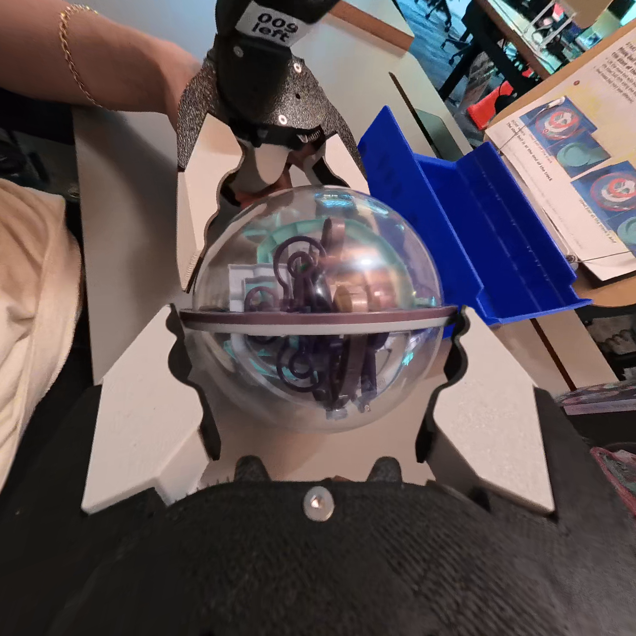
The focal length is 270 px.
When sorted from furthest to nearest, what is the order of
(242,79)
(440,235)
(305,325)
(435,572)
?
(440,235)
(242,79)
(305,325)
(435,572)

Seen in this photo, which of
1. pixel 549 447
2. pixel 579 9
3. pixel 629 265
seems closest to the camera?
pixel 549 447

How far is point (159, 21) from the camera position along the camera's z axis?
0.359 m

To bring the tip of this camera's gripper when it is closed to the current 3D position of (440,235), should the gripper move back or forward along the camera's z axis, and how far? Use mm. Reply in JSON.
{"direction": "forward", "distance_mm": 119}

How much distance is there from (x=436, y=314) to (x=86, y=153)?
33.1 centimetres

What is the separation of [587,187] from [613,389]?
0.863 ft

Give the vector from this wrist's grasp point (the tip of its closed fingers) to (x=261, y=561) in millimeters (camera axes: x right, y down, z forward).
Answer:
(-9, 53, -110)

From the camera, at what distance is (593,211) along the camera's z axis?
1.140 ft

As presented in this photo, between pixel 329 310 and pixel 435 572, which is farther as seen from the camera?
pixel 329 310

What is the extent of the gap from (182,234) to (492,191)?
45.4cm

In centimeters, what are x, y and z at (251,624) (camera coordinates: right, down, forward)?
(-0.9, 4.3, 3.7)

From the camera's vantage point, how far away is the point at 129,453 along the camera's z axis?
0.061 m

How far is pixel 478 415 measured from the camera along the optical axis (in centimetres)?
7.1

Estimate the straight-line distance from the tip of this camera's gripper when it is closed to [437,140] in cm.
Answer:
63.0

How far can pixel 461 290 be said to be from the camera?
0.855ft

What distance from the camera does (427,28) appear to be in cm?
368.6

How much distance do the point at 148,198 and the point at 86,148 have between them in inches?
2.71

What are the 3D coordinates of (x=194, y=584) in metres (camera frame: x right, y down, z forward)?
(-0.019, 0.040, 0.041)

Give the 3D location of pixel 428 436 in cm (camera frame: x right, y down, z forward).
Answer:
(2.9, 3.1, 7.0)

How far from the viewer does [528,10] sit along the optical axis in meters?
3.043

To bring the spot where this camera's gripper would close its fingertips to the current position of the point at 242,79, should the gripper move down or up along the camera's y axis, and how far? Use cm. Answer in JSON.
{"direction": "up", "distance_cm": 12.9}

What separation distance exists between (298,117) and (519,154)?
39.1cm

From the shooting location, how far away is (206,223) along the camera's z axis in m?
0.153

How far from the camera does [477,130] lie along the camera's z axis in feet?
9.717

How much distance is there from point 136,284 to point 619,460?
1.619ft

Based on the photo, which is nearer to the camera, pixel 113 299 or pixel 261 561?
pixel 261 561

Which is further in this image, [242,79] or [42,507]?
[242,79]
